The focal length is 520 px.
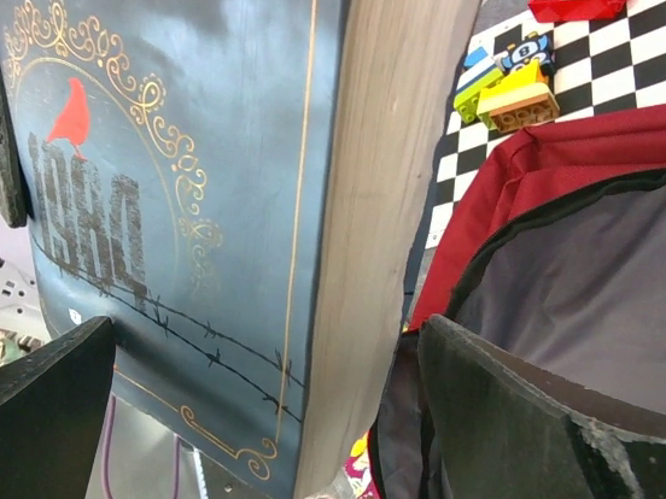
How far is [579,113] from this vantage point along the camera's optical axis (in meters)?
0.57

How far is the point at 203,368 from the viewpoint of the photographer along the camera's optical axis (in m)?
0.12

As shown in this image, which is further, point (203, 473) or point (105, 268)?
point (203, 473)

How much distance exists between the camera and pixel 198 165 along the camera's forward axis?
9.5cm

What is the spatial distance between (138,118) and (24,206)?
74mm

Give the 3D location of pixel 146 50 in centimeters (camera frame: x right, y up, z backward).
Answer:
(-3.4, 3.7, -9.4)

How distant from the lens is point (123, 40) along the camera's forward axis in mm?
97

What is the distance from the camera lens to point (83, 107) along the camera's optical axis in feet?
0.37

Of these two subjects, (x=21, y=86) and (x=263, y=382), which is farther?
(x=21, y=86)

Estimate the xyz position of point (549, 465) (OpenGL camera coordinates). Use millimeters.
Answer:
(33, -33, -82)

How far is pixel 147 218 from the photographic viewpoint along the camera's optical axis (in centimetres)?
11.0

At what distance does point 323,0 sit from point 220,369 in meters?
0.07

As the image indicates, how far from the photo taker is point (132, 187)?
0.11m

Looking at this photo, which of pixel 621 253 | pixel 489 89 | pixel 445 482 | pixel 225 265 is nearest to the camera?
pixel 225 265

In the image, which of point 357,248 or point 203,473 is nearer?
point 357,248

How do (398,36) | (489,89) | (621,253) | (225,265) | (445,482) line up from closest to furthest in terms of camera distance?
1. (398,36)
2. (225,265)
3. (621,253)
4. (445,482)
5. (489,89)

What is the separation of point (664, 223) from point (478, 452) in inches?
12.18

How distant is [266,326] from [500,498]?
54 millimetres

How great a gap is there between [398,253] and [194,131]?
0.04m

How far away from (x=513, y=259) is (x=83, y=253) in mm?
284

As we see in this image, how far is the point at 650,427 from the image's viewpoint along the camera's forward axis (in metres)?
0.07

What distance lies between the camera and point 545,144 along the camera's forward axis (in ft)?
1.59

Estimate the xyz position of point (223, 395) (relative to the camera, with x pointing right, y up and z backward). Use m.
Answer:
(-0.025, -0.033, -0.115)
